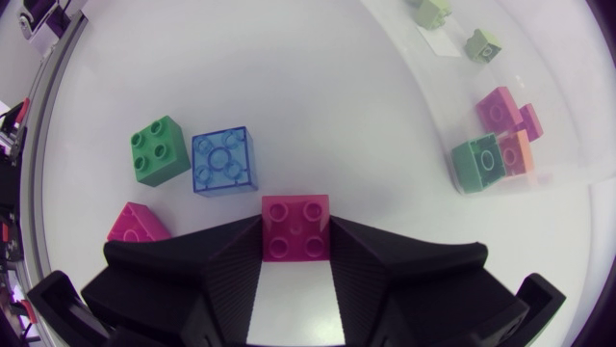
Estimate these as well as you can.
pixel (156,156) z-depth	10 centimeters
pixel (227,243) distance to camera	6 centimeters
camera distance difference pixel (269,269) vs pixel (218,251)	6 centimeters
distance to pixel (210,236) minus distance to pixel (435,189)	-6 centimeters
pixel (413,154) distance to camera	13 centimeters
